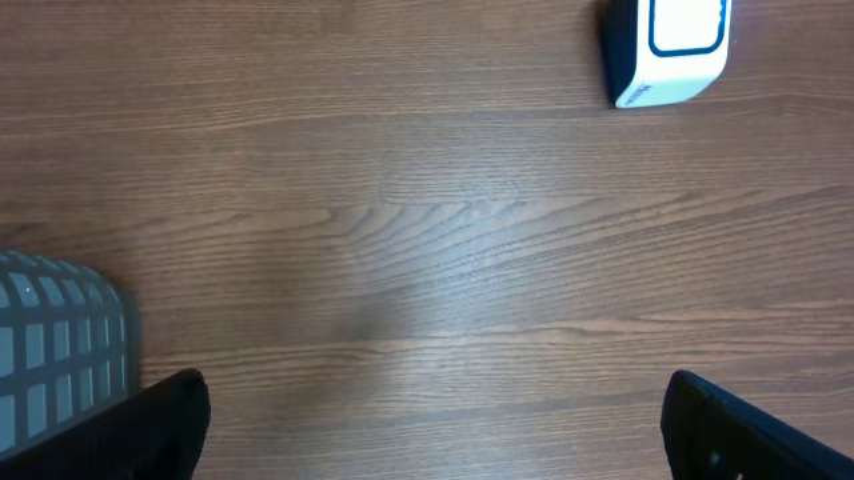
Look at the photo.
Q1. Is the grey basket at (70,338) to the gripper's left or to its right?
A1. Left

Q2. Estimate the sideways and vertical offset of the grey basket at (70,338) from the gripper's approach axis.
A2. Left by 0.235 metres, then down by 0.108 metres

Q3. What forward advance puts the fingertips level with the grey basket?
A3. Around 0.153 metres

